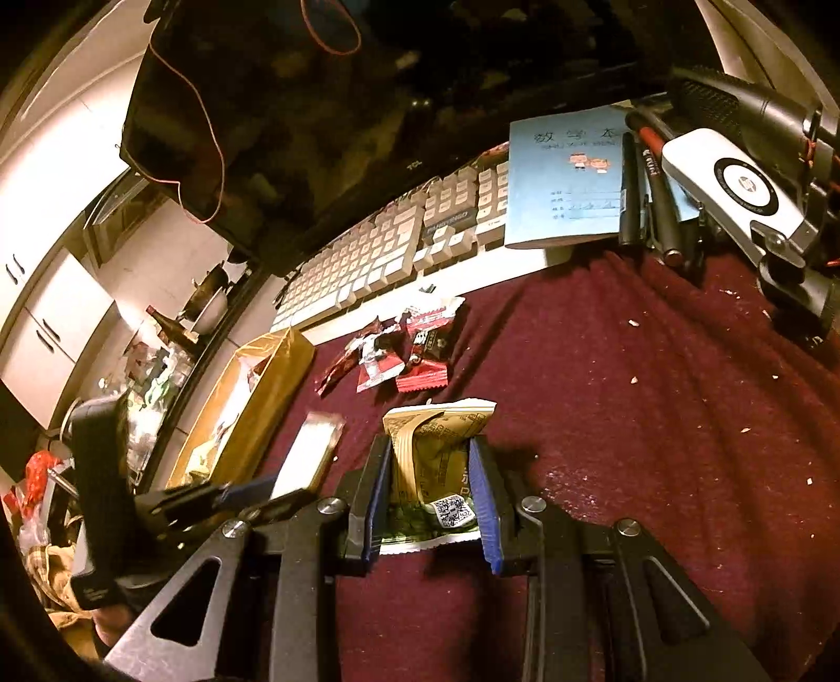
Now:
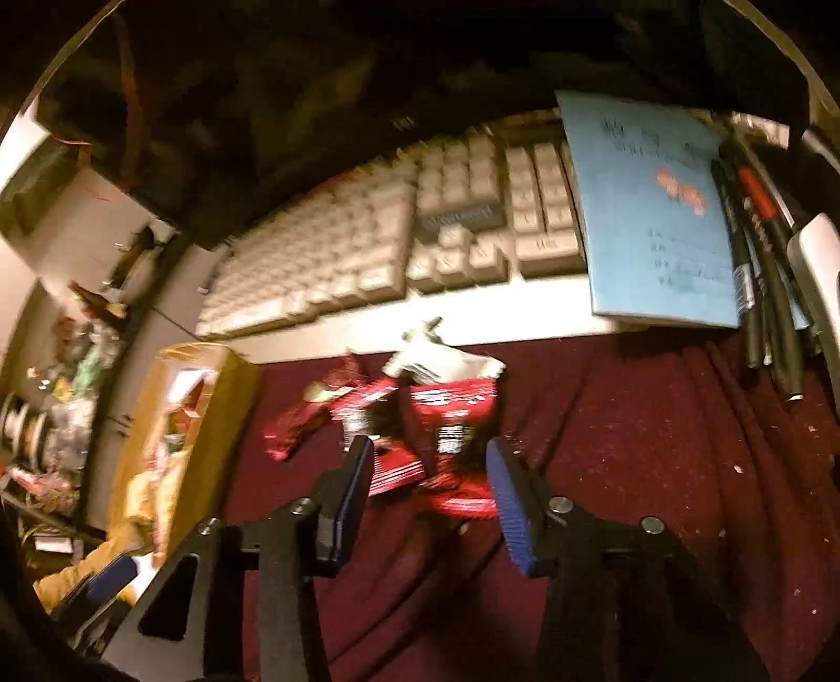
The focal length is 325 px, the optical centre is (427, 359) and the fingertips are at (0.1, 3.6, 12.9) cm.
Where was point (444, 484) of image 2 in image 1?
[412, 362]
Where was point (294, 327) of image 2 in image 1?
[343, 314]
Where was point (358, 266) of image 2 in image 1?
[384, 262]
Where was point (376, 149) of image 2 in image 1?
[400, 188]
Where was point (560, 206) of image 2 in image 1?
[506, 198]
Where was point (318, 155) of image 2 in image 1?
[360, 195]
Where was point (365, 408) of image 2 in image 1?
[376, 336]
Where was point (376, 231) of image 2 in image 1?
[397, 240]
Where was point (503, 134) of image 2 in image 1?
[480, 164]
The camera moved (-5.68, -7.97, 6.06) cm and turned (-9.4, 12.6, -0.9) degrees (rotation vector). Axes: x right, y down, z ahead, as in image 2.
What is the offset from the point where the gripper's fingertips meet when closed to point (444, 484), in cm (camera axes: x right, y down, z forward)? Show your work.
In image 1: (412, 362)
Lens distortion: small
Without the rotation = (412, 362) rotated by (9.4, -12.6, 0.9) degrees = (338, 306)
Disparity in y = 306 - 484 = -178 px
Pixels from centre = 306 - 359 = -53 px
Depth = (focal length × move down - pixels from centre × move ahead) / disparity = (325 × (-7.97) - (-53) × 6.06) / (-178) = (-2590.25 - (-321.18)) / (-178) = -2269.07 / (-178) = 12.7 cm
Right of the camera ≈ 0.7 cm
Down from the camera ≈ 5.2 cm
From the fingertips = (right, down, depth) - fingertips = (0.7, 5.2, 12.7) - (0.1, 3.6, 12.9) = (0.6, 1.6, -0.2) cm
Is that point where the fingertips would close? maybe
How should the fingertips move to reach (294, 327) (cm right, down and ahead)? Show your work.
In image 1: (343, 314)
Lens distortion: small
Without the rotation = (343, 314) rotated by (9.4, -12.6, 0.9) degrees = (257, 249)
Disparity in y = 249 - 327 = -78 px
Pixels from centre = 249 - 359 = -110 px
Depth = (focal length × move down - pixels from centre × move ahead) / disparity = (325 × (-7.97) - (-110) × 6.06) / (-78) = (-2590.25 - (-666.6)) / (-78) = -1923.65 / (-78) = 24.7 cm
Right of the camera ≈ -10.8 cm
Down from the camera ≈ -2.6 cm
From the fingertips = (right, down, depth) - fingertips = (-10.8, -2.6, 24.7) - (0.1, 3.6, 12.9) = (-10.9, -6.2, 11.8) cm
Is that point where the fingertips would close? no
